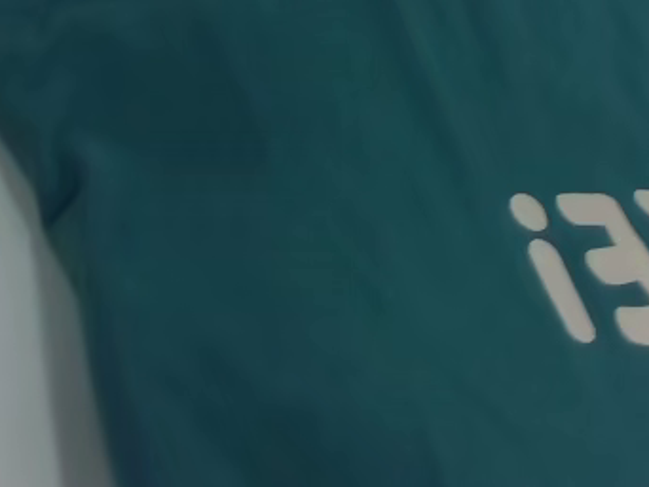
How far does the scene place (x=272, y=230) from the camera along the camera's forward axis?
288 millimetres

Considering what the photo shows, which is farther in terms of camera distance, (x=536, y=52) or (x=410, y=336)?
(x=536, y=52)

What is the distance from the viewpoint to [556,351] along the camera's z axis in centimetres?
31.8

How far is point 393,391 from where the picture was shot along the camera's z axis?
0.908 ft

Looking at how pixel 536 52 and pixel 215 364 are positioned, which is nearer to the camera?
pixel 215 364

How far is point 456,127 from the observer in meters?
0.356

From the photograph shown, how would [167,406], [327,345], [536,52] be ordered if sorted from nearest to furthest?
[167,406], [327,345], [536,52]

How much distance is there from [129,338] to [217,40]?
107 millimetres

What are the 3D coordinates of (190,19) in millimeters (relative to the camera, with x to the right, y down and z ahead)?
(-37, -62, 318)

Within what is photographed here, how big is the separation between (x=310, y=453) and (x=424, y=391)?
41mm

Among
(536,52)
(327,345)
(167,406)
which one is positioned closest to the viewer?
(167,406)

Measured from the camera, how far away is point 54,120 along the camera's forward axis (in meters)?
0.269

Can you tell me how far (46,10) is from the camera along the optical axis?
0.956 feet

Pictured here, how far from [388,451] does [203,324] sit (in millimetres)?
51

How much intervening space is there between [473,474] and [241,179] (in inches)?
3.60

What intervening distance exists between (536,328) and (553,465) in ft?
0.139

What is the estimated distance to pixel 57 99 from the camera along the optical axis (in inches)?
10.78

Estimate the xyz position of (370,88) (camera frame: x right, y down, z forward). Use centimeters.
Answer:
(1.4, -4.7, 34.5)

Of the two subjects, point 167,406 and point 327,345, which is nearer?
point 167,406

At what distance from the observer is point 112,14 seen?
0.303m

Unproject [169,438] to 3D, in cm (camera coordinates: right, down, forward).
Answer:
(-3.2, 4.0, 23.7)

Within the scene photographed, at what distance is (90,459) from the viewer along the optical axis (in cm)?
23.1

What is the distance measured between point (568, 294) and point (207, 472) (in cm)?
14.0
